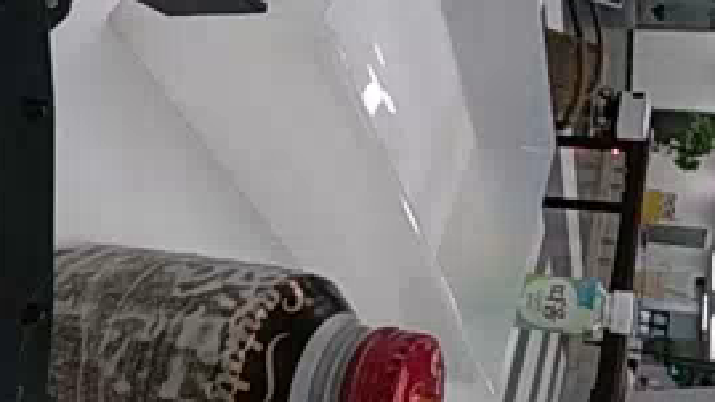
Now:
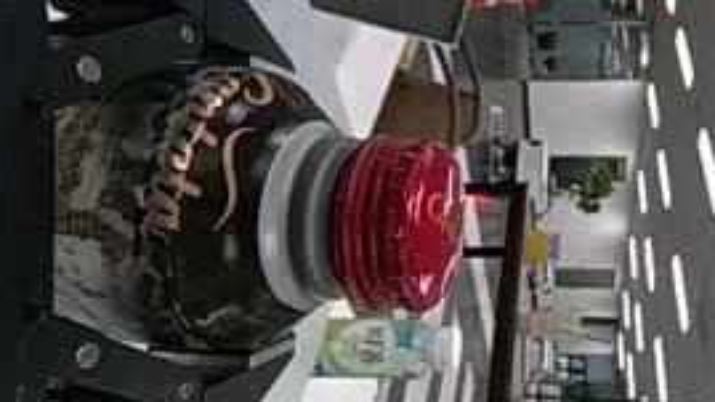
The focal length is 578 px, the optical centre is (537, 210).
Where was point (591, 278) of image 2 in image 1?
[681, 236]
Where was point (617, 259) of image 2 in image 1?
[711, 219]
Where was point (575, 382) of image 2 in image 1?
[656, 337]
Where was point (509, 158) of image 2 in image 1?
[609, 109]
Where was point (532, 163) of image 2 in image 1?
[634, 116]
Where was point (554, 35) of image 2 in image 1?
out of view
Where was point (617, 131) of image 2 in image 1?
out of view
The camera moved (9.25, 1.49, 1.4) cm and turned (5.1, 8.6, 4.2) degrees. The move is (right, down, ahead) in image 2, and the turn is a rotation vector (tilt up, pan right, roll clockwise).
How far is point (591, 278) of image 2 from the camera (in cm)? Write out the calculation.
In image 1: (681, 236)
Lens distortion: small
Corrected for the turn = (681, 236) rotated by (-5.1, -8.6, -4.2) degrees = (596, 279)
Shift in x = 596 - 591 = 5 px, too small to triangulate
Depth by eye ≈ 789.1 cm
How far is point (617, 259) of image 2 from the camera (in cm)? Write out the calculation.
In image 1: (711, 219)
Lens distortion: small
Corrected for the turn = (711, 219) rotated by (-5.1, -8.6, -4.2) degrees = (622, 260)
Shift in x = 622 - 617 = 5 px, too small to triangulate
Depth by eye ≈ 790.6 cm
